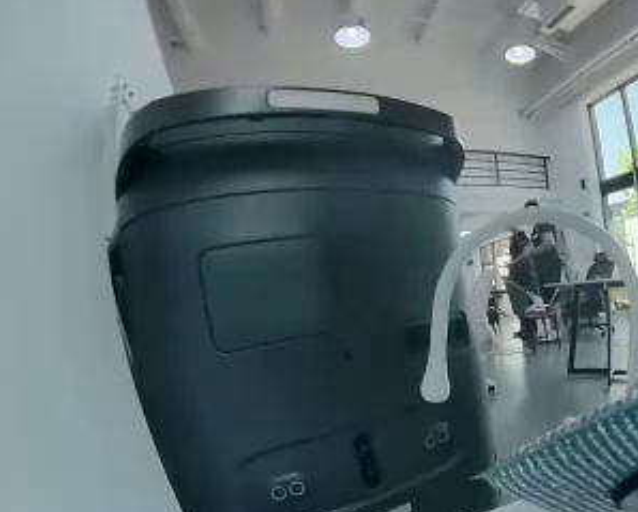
**depth check: point [609, 146] vs point [463, 112], which is farther**
point [463, 112]

**Depth estimate for the dark appliance at [287, 315], please. I need it in centimetres.**
41.6 cm

